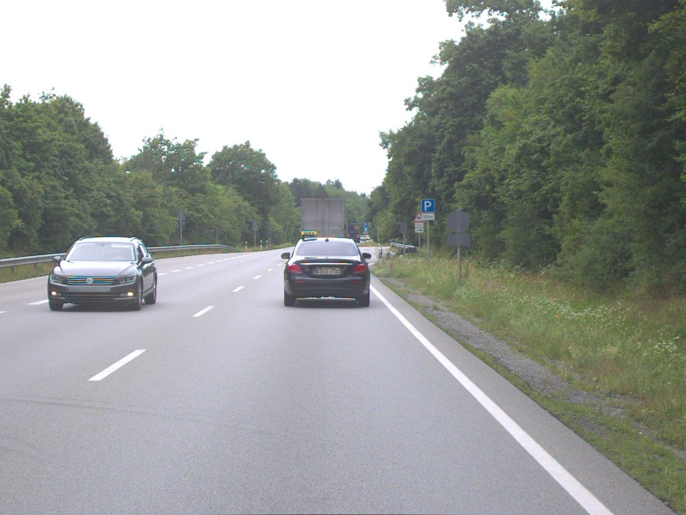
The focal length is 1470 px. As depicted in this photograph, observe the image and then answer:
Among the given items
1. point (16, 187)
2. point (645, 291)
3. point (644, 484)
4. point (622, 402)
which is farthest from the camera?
point (16, 187)

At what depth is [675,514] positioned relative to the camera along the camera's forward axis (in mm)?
8087

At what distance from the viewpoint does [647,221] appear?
31.8 meters

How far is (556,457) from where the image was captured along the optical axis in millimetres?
10079

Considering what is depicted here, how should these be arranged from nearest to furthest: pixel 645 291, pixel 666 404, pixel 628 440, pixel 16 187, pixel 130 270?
1. pixel 628 440
2. pixel 666 404
3. pixel 130 270
4. pixel 645 291
5. pixel 16 187

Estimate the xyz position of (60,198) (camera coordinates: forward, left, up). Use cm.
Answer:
(7659, 1475, 304)

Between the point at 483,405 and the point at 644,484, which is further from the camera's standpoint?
the point at 483,405

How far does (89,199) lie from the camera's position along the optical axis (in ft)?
256

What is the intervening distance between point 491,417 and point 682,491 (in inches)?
147

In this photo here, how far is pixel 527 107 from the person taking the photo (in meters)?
59.6

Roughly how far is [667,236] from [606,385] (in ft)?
54.7

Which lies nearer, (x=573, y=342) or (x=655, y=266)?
(x=573, y=342)

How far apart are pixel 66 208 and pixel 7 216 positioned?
34.8 feet

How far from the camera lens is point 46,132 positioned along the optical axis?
78993 millimetres

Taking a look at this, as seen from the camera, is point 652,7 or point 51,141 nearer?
point 652,7

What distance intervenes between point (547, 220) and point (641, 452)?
47.2 m

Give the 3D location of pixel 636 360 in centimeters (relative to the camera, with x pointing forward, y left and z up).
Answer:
(1712, -341, -119)

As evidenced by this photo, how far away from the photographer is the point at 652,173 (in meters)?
33.8

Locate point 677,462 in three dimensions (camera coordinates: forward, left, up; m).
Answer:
(10.04, -2.28, -1.39)

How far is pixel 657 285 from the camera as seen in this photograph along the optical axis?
3111 cm

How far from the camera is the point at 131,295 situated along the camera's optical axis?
1183 inches

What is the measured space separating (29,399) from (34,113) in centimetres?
6744

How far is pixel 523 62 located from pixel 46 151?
25621 millimetres
